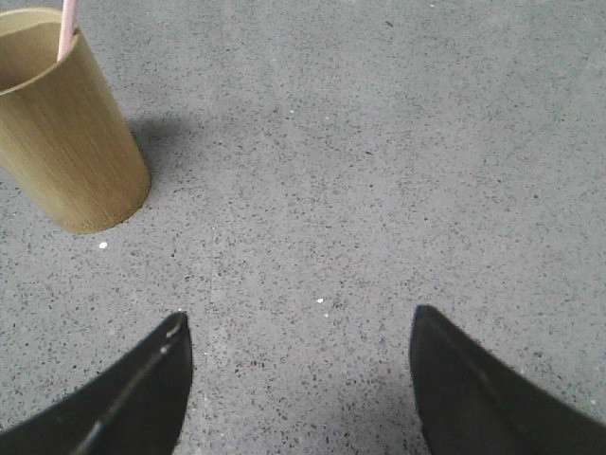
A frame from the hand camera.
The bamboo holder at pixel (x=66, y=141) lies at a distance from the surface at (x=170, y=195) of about 9.6 cm.
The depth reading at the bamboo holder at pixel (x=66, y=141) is 27.3 cm.
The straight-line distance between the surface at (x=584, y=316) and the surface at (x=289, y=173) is 22.0 cm.
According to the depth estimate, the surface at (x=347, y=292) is 30.5 cm from the camera.
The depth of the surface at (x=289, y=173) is 36.5 cm.
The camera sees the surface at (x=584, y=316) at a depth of 28.8 cm.
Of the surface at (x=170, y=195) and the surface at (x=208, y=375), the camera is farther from the surface at (x=170, y=195).
